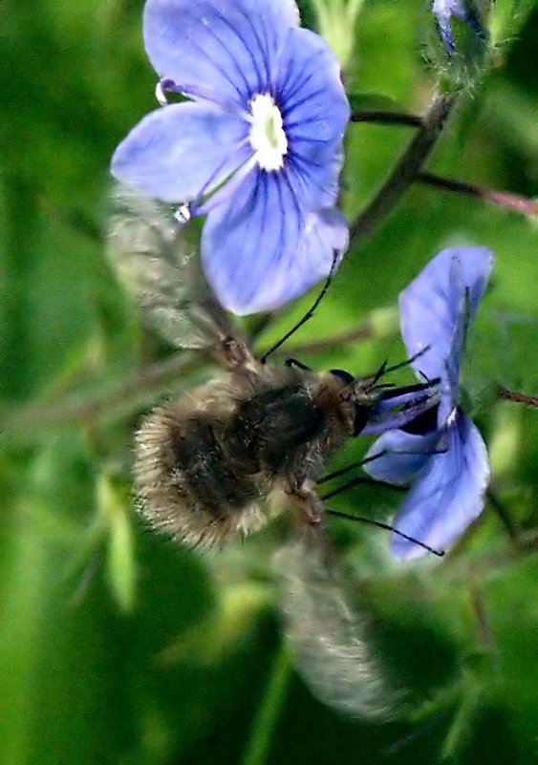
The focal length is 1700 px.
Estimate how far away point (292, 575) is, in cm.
5.5
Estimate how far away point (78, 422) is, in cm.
7.4
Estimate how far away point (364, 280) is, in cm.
7.6
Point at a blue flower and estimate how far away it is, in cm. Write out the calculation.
Location: (451, 434)
Opposite edges: (419, 554), (448, 250)
Span in pixels = √((448 - 419)² + (554 - 250)²) = 305 px
True span ≈ 1.0 cm
Distance from the camera = focal length · true span / span in pixels = 1700 · 1.0 / 305 = 5.6 cm
